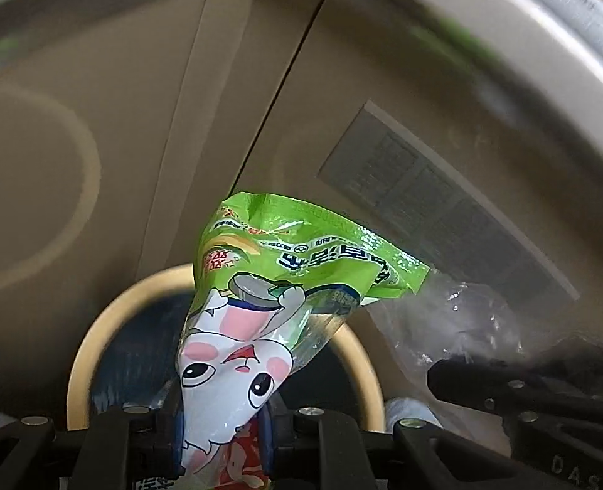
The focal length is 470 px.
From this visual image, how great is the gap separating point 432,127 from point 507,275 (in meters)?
0.136

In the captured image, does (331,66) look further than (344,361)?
No

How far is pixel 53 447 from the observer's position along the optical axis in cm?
8.1

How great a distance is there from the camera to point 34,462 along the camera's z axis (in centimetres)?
7.0

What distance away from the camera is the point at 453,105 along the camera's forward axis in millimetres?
302

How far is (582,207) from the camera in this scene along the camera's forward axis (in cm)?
29.2

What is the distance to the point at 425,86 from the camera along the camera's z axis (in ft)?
0.997

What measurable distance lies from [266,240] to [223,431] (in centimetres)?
8.8

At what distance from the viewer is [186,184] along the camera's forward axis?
471 millimetres

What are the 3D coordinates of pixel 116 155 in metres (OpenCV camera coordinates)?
(-0.122, -0.061, 0.293)

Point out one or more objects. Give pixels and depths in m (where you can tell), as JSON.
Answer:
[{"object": "clear bag", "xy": [458, 322]}, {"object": "cartoon rabbit", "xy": [264, 315], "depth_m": 0.148}]

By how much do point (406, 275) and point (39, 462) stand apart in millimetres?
153

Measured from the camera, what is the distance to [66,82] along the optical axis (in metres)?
0.195

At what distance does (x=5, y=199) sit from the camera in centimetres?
20.6

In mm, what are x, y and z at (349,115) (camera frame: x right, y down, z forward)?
(38, -98, 347)

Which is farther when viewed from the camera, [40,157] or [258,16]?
[258,16]

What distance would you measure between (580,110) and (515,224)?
0.374 feet
